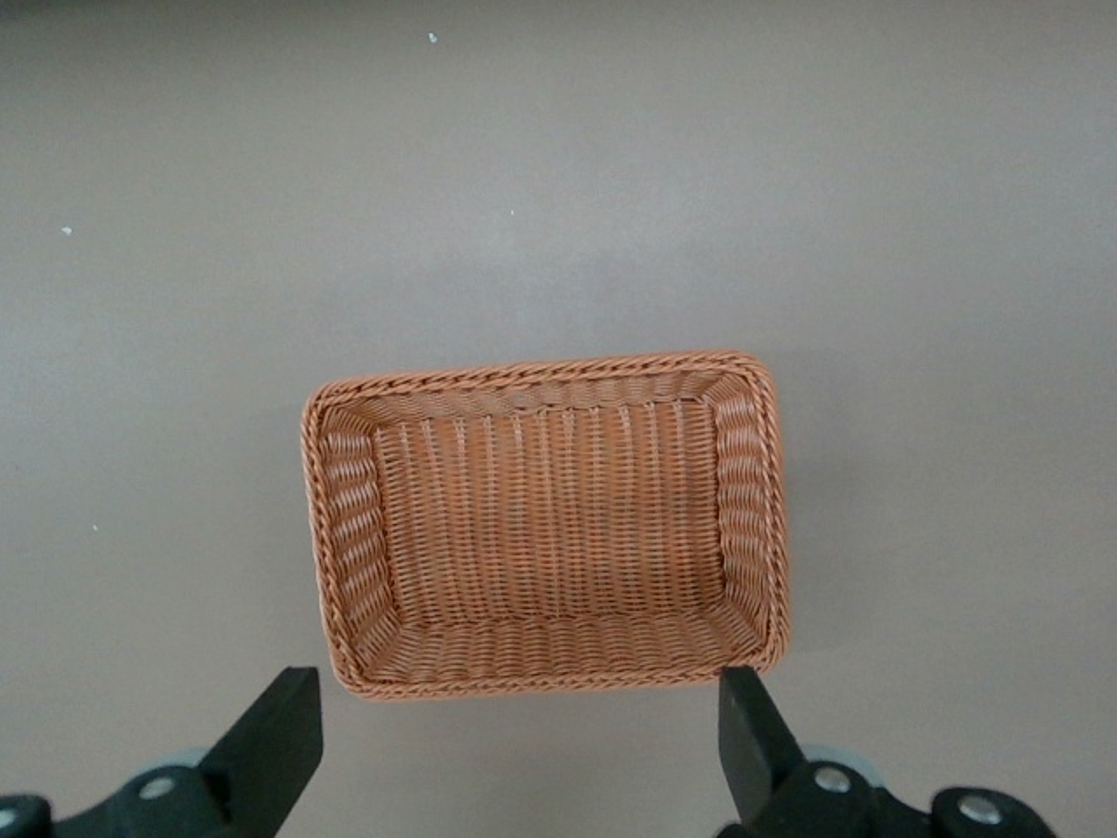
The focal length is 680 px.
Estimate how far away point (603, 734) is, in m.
0.560
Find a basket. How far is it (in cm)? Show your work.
Position in the image: (543, 662)
Endpoints: (313, 543), (784, 510)
Size in the image = sqrt((784 - 313)^2 + (543 - 510)^2) = 472 px
True size: about 34.0 cm
Distance = focal length * true size / size in the image = 680 * 34.0 / 472 = 49.0 cm
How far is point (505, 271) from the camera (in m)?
0.538
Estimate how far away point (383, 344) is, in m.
0.545
